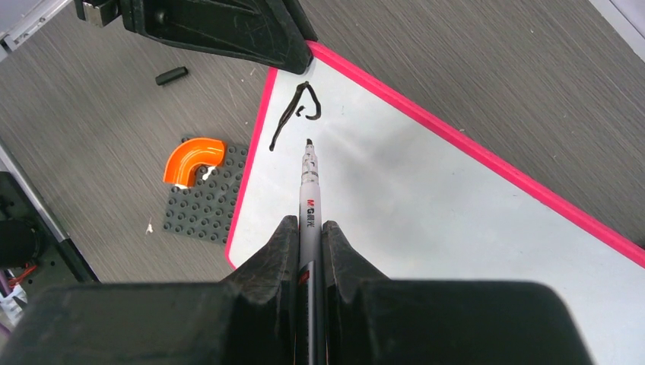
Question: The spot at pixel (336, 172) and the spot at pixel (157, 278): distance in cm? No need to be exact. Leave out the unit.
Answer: 34

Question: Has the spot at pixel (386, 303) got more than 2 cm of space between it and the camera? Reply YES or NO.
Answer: YES

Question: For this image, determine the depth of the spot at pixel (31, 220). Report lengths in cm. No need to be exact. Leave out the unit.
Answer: 44

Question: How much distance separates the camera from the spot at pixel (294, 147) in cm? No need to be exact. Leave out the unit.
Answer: 22

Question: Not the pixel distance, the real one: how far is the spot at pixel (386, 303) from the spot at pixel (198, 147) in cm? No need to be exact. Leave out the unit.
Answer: 40

